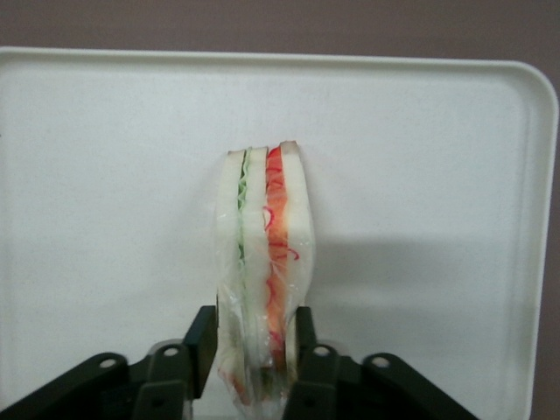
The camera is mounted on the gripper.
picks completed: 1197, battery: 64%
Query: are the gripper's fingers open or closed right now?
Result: partly open, around the sandwich
Query: If you stretched a string from the sandwich at (267, 245) straight to the point at (339, 143), how long would it be?
Result: ~9.8 cm
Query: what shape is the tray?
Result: rectangle with rounded corners
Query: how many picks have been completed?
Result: 1197 picks
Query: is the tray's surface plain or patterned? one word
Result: plain
Query: distance from camera to the point at (381, 221)?
Result: ~22.8 cm
